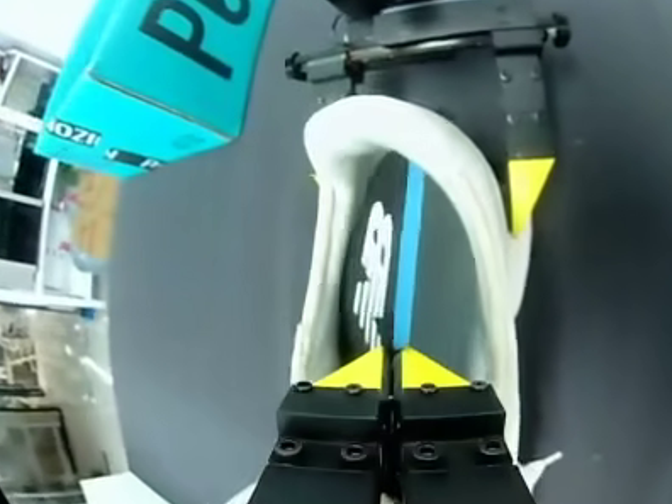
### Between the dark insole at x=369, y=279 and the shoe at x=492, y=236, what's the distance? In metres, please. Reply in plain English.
Around 0.054 metres.

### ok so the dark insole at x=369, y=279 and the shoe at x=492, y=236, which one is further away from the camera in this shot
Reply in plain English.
The dark insole is the more distant one.

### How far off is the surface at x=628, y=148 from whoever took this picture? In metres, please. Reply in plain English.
0.140 metres from the camera.

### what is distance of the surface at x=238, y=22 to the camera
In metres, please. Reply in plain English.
Around 0.289 metres.

